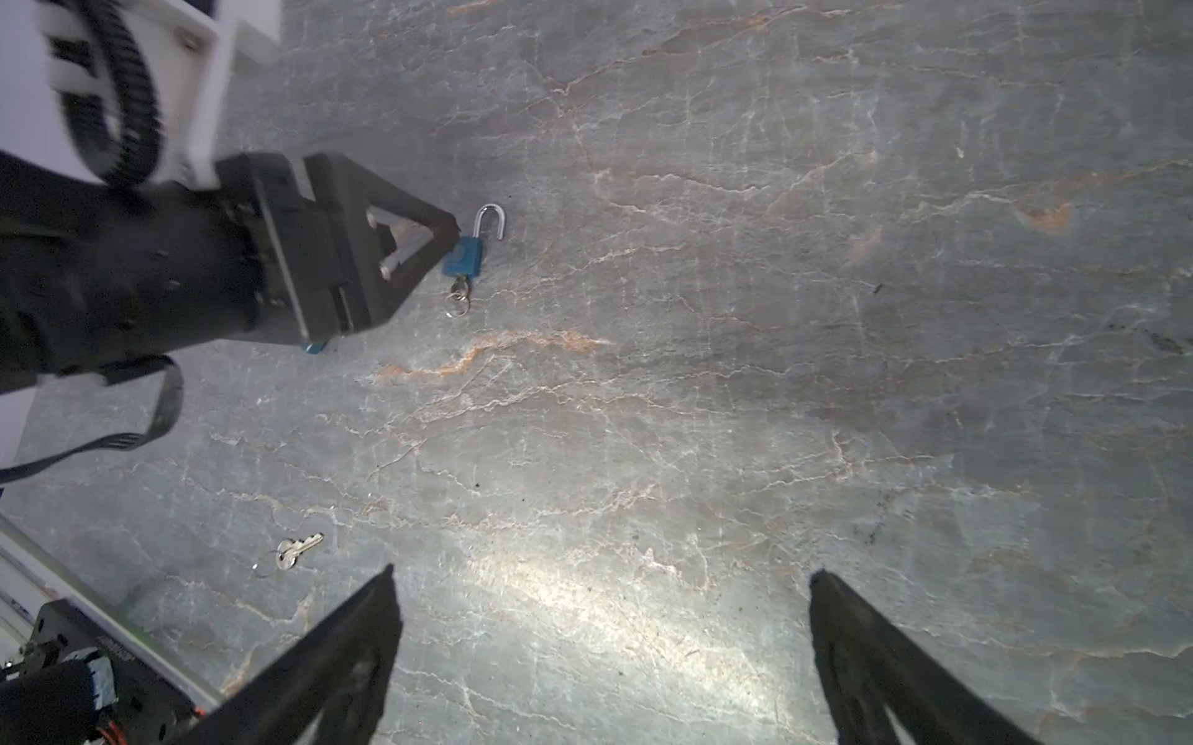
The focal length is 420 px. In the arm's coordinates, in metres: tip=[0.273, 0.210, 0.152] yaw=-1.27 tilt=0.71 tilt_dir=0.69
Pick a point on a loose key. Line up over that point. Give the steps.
Loose key: pixel (294, 552)
Going straight down, the gripper lands at: (679, 505)
Error right in the image ≈ -0.277 m
Error up in the image ≈ -0.041 m
Image right, in the arm's axes = (cos(yaw), sin(yaw)) = (cos(-1.27), sin(-1.27)) = (0.296, -0.955)
Image up, in the arm's axes = (-sin(yaw), cos(yaw)) = (0.955, 0.296)
Move = error right × image right + error up × image up = -0.277 × (0.296, -0.955) + (-0.041) × (0.955, 0.296) = (-0.121, 0.252) m
Target = tip + move = (0.273, 0.210) + (-0.121, 0.252) = (0.152, 0.462) m
Length of the move = √((-0.121)² + 0.252²) = 0.280 m
Lined up already (within 0.02 m)? 0.280 ≥ 0.02, so no
